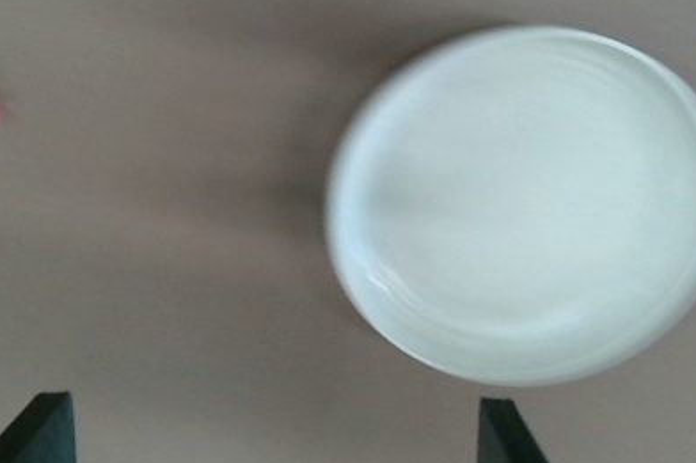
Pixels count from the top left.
Cam view up-or-down from the gripper axis for the pale round plate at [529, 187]:
up
forward end effector travel left to the pale round plate:
20.3 centimeters
side shift to align with the pale round plate:
right: 12.0 centimeters
